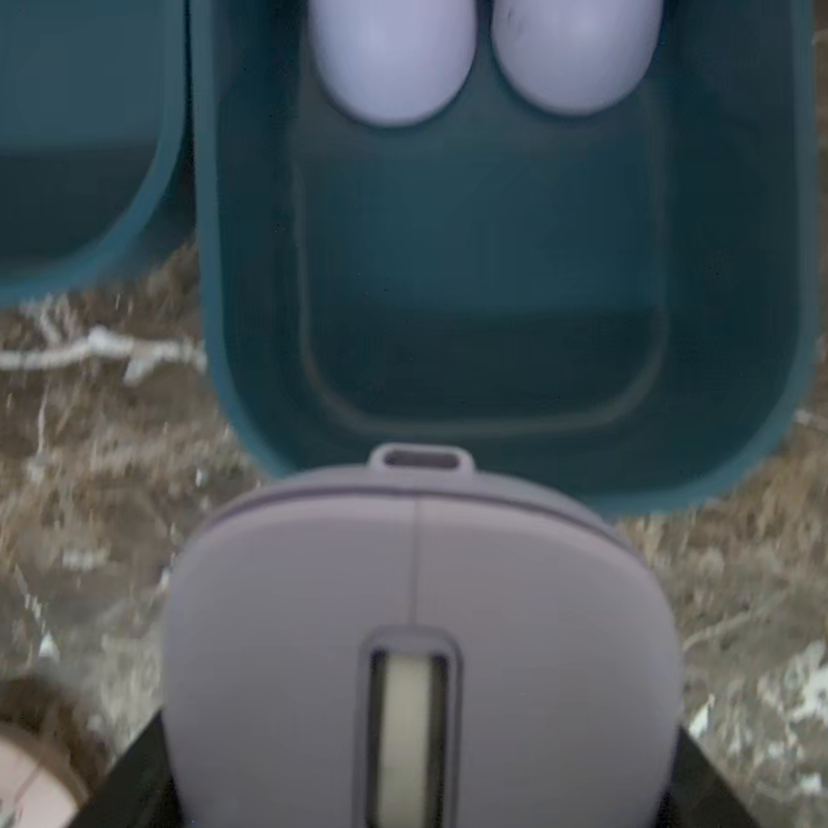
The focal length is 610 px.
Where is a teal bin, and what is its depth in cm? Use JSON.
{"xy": [514, 283], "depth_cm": 22.3}
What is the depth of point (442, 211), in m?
0.22
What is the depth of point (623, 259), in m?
0.22
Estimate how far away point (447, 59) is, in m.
0.20
